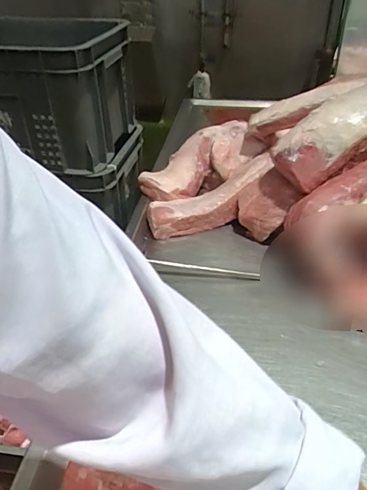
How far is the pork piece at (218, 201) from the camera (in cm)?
100.6
